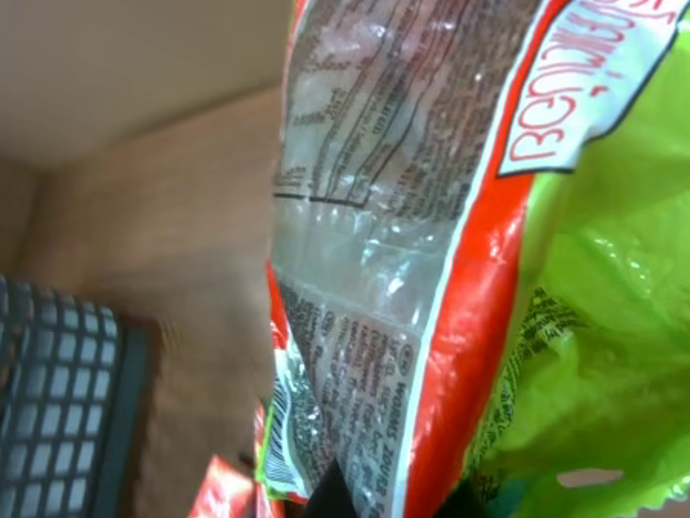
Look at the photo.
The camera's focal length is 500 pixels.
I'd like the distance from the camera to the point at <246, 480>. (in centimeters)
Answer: Somewhere near 43.0 centimeters.
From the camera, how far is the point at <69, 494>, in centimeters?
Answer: I'd estimate 51.5 centimeters.
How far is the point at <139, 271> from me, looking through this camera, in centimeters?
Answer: Close to 66.3 centimeters.
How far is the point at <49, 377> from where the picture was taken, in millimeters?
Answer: It's roughly 507 millimeters from the lens.
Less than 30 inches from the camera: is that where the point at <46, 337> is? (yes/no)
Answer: yes
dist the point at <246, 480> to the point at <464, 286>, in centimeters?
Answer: About 42.0 centimeters apart.
